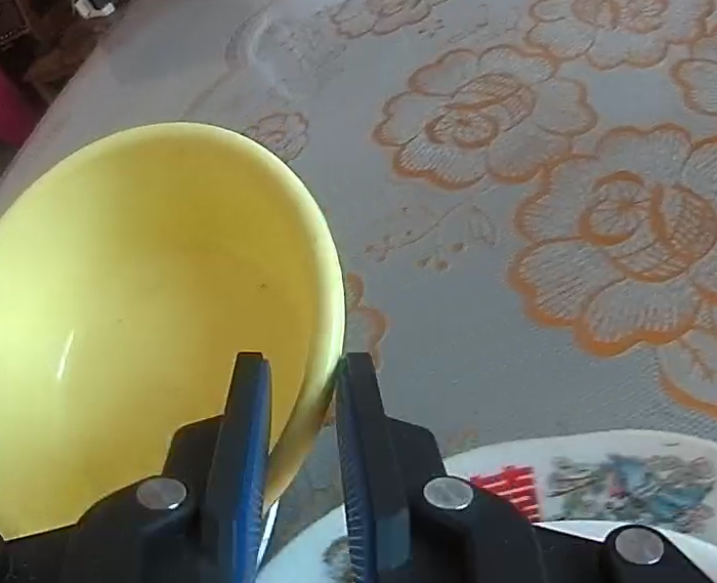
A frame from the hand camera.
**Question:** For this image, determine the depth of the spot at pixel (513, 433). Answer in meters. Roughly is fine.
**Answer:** Roughly 0.21 meters.

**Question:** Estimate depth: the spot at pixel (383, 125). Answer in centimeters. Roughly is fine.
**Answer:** 32 centimeters or so.

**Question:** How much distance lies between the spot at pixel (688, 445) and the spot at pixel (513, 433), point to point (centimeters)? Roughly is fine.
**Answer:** Roughly 7 centimeters in a straight line.

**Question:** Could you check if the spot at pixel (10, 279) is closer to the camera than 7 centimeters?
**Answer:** No.

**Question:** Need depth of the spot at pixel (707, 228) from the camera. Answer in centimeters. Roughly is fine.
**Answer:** Estimated at 22 centimeters.

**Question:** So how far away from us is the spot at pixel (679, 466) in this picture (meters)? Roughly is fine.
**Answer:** The camera is 0.14 meters from the spot at pixel (679, 466).

